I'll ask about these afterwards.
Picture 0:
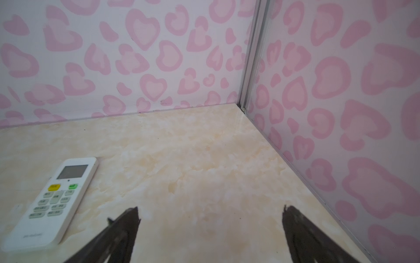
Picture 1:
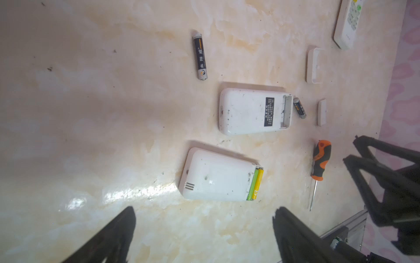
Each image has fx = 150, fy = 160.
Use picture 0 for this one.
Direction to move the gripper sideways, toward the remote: left.
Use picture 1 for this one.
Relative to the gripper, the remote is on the right.
